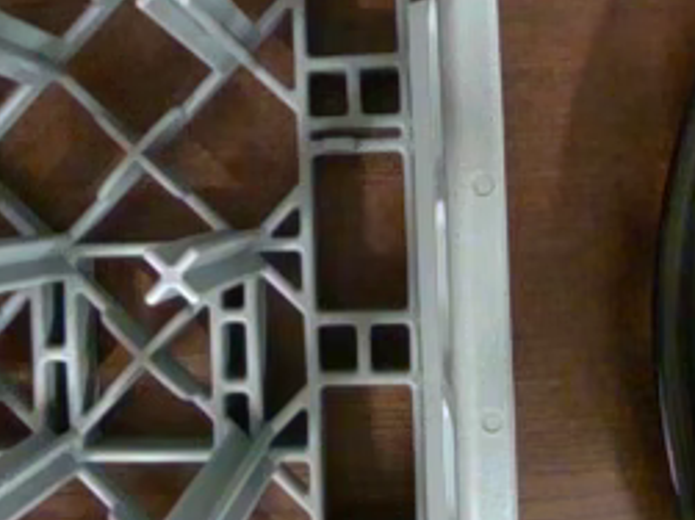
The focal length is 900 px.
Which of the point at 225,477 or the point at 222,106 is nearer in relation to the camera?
the point at 225,477

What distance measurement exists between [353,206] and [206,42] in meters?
0.069

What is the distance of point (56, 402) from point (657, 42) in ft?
0.629

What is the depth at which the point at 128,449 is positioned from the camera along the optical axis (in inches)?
9.62

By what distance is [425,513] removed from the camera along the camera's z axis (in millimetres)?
228

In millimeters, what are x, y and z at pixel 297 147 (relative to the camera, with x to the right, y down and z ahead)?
(-14, -32, 251)

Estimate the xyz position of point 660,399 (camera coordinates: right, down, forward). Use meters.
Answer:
(0.078, 0.035, 0.232)

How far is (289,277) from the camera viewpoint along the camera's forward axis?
0.245 metres

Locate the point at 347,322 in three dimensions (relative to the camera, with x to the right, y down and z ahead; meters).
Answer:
(0.000, 0.016, 0.238)

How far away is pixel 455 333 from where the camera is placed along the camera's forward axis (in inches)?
6.01

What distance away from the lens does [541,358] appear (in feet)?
0.828

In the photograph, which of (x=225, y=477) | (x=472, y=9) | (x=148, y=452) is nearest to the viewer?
(x=472, y=9)

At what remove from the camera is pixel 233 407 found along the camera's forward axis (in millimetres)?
246

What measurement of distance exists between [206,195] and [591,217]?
0.107m

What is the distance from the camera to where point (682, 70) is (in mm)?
246

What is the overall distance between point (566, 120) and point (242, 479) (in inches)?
5.08

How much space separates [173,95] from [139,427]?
0.309 feet

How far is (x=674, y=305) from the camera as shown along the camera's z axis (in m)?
0.228

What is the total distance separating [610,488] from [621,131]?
0.098 meters

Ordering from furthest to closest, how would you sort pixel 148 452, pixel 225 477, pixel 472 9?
1. pixel 148 452
2. pixel 225 477
3. pixel 472 9

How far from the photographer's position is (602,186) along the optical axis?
0.816ft

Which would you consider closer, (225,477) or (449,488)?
(449,488)

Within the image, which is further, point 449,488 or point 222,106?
point 222,106
